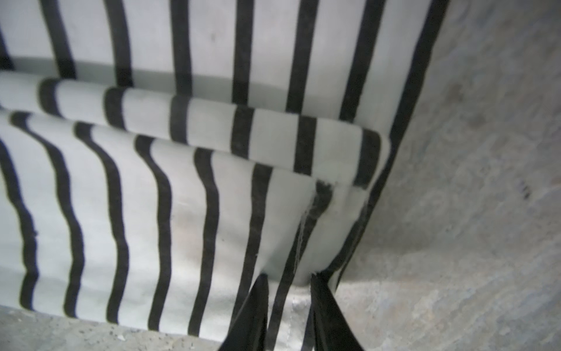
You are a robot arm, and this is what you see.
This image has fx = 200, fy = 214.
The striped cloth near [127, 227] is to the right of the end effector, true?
no
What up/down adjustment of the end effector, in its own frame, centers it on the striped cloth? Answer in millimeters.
up: 30mm
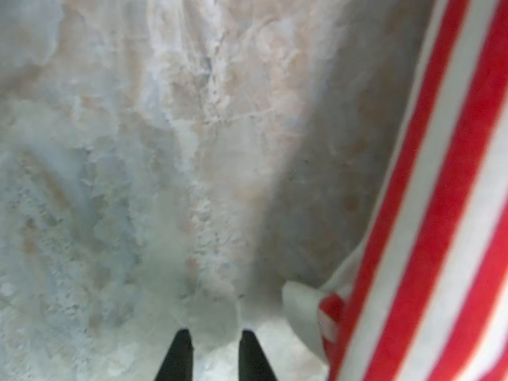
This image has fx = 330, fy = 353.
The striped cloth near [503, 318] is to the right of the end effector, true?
yes
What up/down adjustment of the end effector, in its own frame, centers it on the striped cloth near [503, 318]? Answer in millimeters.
up: 38mm
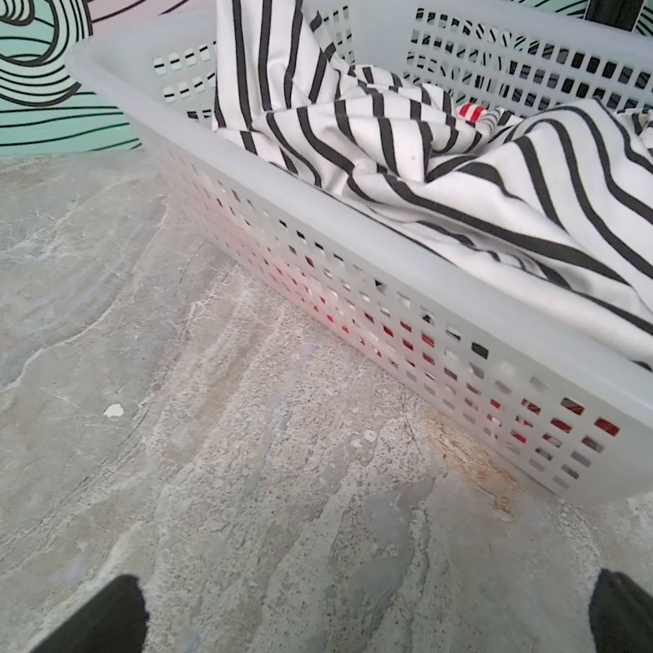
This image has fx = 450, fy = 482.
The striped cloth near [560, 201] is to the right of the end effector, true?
yes
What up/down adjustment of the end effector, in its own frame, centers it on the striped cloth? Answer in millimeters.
up: 50mm
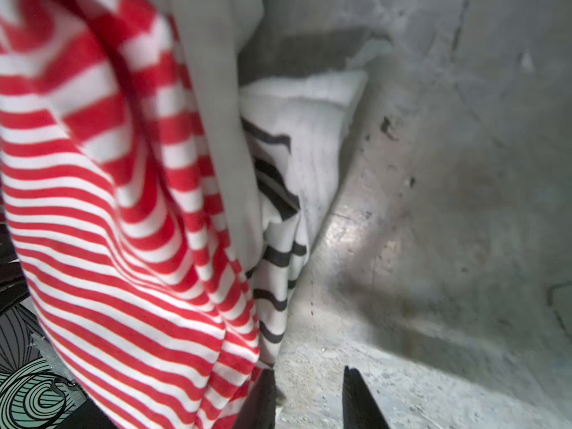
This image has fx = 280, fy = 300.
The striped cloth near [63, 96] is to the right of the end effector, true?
no
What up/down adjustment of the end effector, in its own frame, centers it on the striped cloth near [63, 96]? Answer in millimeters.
up: 84mm
